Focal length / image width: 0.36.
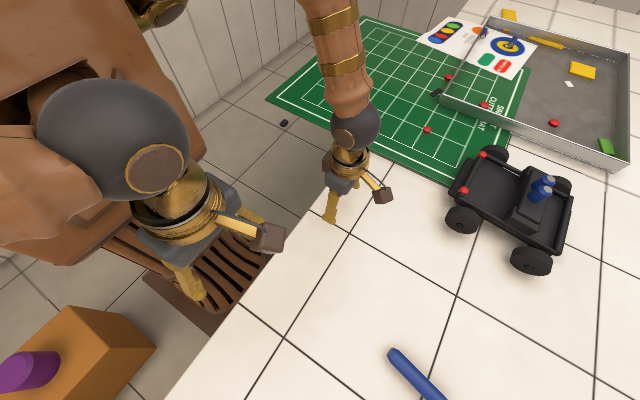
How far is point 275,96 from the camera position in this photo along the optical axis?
2.620ft

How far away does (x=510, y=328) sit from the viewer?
47.8cm

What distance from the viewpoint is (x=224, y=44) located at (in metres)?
1.715

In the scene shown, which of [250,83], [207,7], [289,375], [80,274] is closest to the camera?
[289,375]

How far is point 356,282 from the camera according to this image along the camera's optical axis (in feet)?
1.694

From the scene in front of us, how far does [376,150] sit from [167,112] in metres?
0.604

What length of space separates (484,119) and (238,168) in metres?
1.312

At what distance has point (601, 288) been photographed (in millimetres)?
520

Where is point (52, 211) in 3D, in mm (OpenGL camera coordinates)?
(-125, -5, -116)

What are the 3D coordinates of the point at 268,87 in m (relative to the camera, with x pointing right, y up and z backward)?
(-0.414, 0.904, -1.997)

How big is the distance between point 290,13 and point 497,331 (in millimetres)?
2524

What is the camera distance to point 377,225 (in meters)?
0.583

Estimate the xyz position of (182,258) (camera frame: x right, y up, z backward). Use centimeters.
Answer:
(-12.2, -5.2, -22.1)

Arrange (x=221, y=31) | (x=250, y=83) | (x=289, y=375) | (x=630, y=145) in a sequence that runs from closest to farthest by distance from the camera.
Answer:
(x=289, y=375) → (x=630, y=145) → (x=221, y=31) → (x=250, y=83)

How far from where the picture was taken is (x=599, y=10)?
1.172m

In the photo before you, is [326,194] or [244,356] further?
[326,194]

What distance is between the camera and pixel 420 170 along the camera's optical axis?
0.658 metres

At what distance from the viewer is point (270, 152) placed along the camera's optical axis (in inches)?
65.07

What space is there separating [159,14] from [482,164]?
0.731m

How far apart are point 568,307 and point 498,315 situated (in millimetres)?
149

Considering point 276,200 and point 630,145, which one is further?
point 276,200

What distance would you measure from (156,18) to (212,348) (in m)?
0.566

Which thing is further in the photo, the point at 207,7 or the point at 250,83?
the point at 250,83
